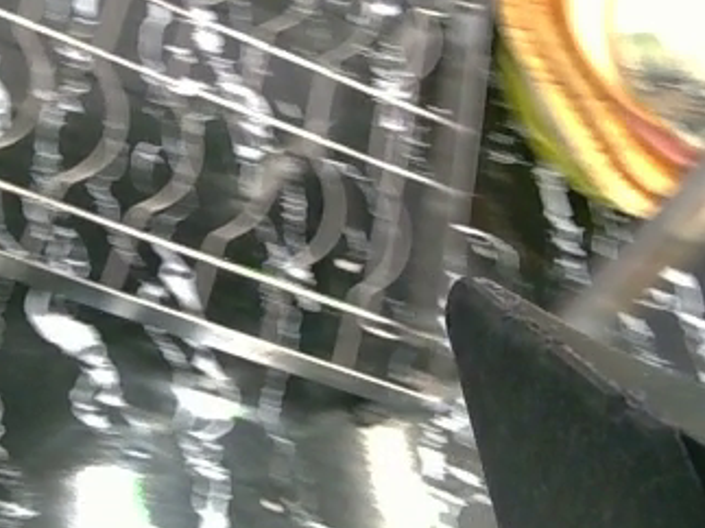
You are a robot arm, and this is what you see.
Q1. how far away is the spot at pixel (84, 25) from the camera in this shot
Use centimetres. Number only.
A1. 44.1

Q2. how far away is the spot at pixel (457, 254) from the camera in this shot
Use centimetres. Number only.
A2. 51.2

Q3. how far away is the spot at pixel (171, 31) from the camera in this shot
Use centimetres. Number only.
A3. 46.4

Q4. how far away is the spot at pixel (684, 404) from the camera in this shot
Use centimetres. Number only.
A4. 9.5

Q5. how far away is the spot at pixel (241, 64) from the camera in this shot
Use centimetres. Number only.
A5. 48.0

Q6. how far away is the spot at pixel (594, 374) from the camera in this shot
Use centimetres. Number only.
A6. 10.1

